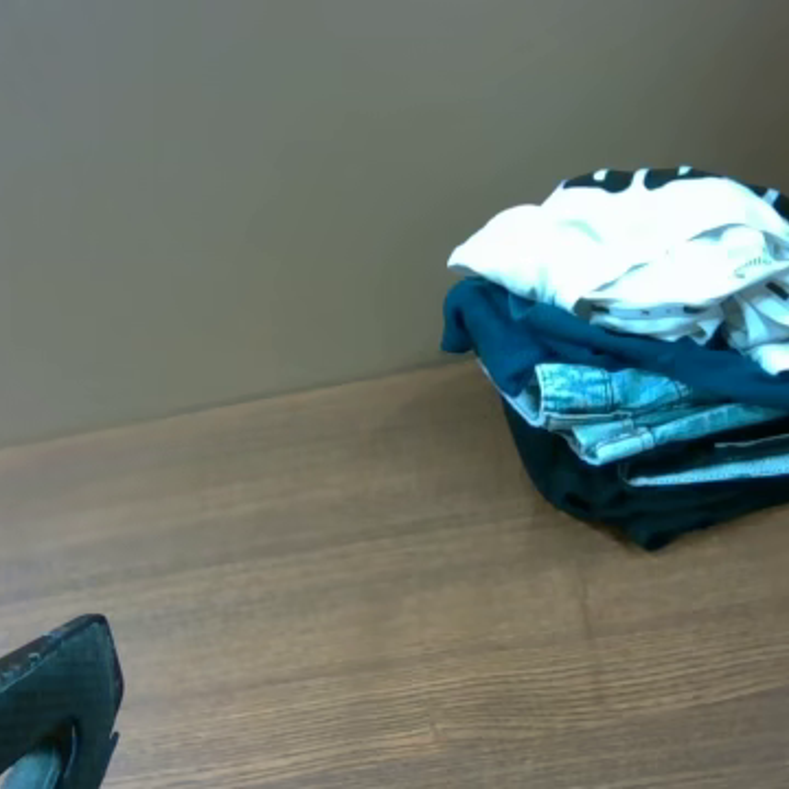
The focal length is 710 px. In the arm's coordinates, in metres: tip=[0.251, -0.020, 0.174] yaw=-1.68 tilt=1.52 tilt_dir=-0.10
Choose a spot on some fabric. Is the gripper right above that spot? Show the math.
Fabric: pixel (621, 413)
Going straight down, the gripper lands: below the image
Error right in the image ≈ 0.060 m
Error up in the image ≈ 0.288 m
Image right, in the arm's axes = (cos(yaw), sin(yaw)) = (cos(-1.68), sin(-1.68)) = (-0.109, -0.994)
Image up, in the arm's axes = (-sin(yaw), cos(yaw)) = (0.994, -0.109)
Move = error right × image right + error up × image up = 0.060 × (-0.109, -0.994) + 0.288 × (0.994, -0.109) = (0.280, -0.091) m
Goal = tip + move = (0.251, -0.020) + (0.280, -0.091) = (0.531, -0.111) m
Length of the move = √(0.280² + (-0.091)²) = 0.294 m
Lined up (within 0.02 m)? 0.294 ≥ 0.02, so no
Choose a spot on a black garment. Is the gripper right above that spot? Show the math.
Black garment: pixel (654, 513)
Going straight down, the gripper lands: below the image
Error right in the image ≈ 0.068 m
Error up in the image ≈ 0.247 m
Image right, in the arm's axes = (cos(yaw), sin(yaw)) = (cos(-1.68), sin(-1.68)) = (-0.109, -0.994)
Image up, in the arm's axes = (-sin(yaw), cos(yaw)) = (0.994, -0.109)
Move = error right × image right + error up × image up = 0.068 × (-0.109, -0.994) + 0.247 × (0.994, -0.109) = (0.238, -0.095) m
Goal = tip + move = (0.251, -0.020) + (0.238, -0.095) = (0.489, -0.115) m
Length of the move = √(0.238² + (-0.095)²) = 0.256 m
Lined up (within 0.02 m)? 0.256 ≥ 0.02, so no
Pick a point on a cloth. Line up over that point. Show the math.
Cloth: pixel (665, 253)
Going straight down, the gripper lands: below the image
Error right in the image ≈ 0.096 m
Error up in the image ≈ 0.324 m
Image right, in the arm's axes = (cos(yaw), sin(yaw)) = (cos(-1.68), sin(-1.68)) = (-0.109, -0.994)
Image up, in the arm's axes = (-sin(yaw), cos(yaw)) = (0.994, -0.109)
Move = error right × image right + error up × image up = 0.096 × (-0.109, -0.994) + 0.324 × (0.994, -0.109) = (0.312, -0.131) m
Goal = tip + move = (0.251, -0.020) + (0.312, -0.131) = (0.563, -0.151) m
Length of the move = √(0.312² + (-0.131)²) = 0.338 m
Lined up before the move (within 0.02 m)? 0.338 ≥ 0.02, so no
